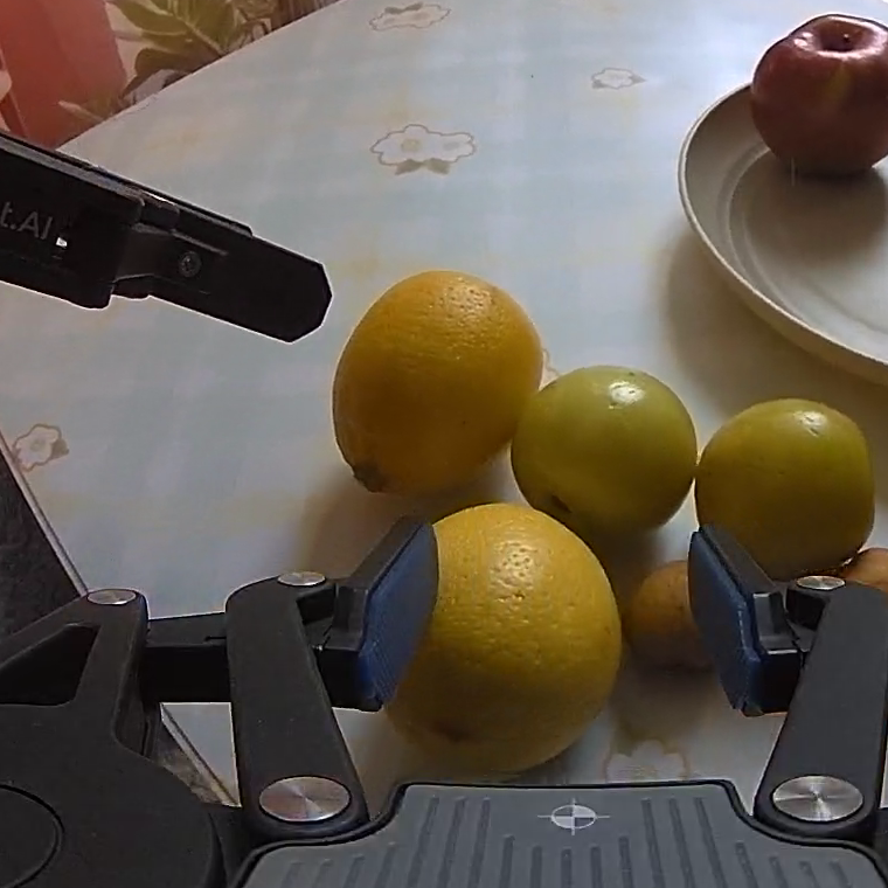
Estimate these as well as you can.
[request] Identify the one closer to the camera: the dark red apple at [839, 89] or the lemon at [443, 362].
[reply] The lemon is closest.
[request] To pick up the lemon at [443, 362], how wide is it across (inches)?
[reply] Somewhere near 2.0 inches.
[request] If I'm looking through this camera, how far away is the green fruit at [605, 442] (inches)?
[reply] I'd say 8.2 inches.
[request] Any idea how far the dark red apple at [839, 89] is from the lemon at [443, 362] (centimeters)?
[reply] ~18.3 centimeters
